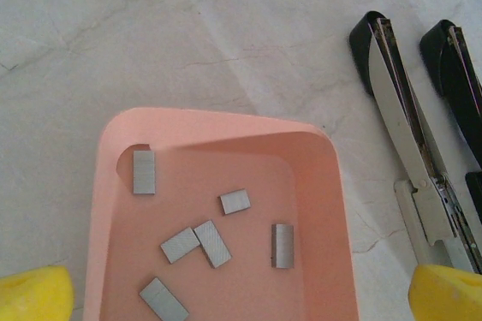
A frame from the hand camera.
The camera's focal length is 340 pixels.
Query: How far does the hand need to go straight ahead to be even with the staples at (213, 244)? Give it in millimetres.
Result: 86 millimetres
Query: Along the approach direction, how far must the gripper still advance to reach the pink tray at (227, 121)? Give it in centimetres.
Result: 10.7 centimetres
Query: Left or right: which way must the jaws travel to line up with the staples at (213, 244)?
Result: left
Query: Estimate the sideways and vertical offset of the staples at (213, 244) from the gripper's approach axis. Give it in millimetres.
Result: left: 15 millimetres and down: 59 millimetres
